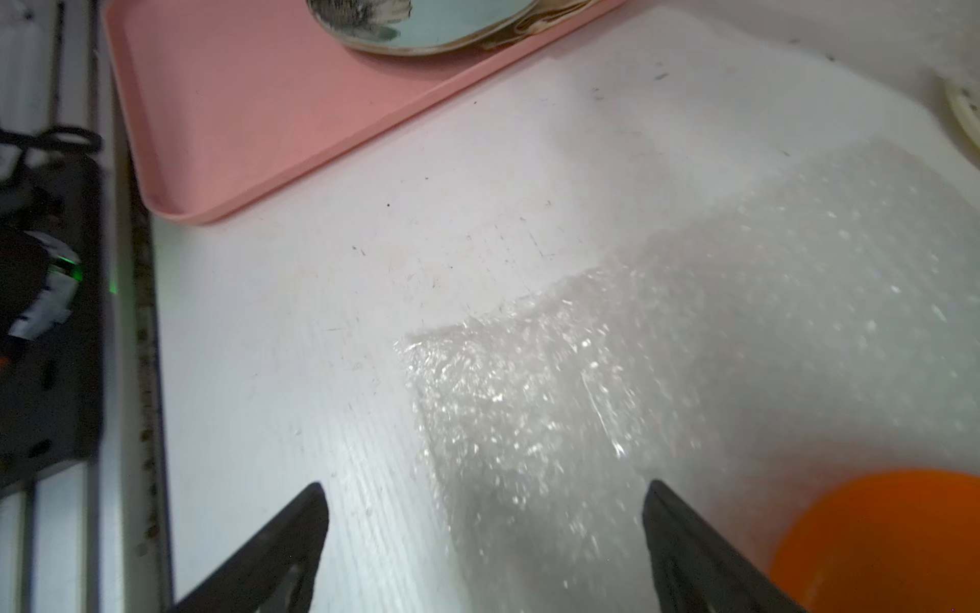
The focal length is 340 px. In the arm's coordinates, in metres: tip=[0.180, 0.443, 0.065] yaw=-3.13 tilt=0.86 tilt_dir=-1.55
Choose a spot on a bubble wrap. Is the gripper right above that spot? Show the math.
Bubble wrap: at (753, 362)
Going straight down, the gripper lands at: (489, 484)
Error right in the image ≈ 0.123 m
Error up in the image ≈ 0.050 m
Image right, in the arm's axes = (cos(yaw), sin(yaw)) = (cos(-3.13), sin(-3.13)) = (-1.000, -0.012)
Image up, in the arm's axes = (-sin(yaw), cos(yaw)) = (0.012, -1.000)
Move = error right × image right + error up × image up = 0.123 × (-1.000, -0.012) + 0.050 × (0.012, -1.000) = (-0.122, -0.051) m
Goal = tip + move = (0.180, 0.443) + (-0.122, -0.051) = (0.058, 0.392) m
Distance to move = √((-0.122)² + (-0.051)²) = 0.132 m
Lined up (within 0.02 m)? 0.132 ≥ 0.02, so no
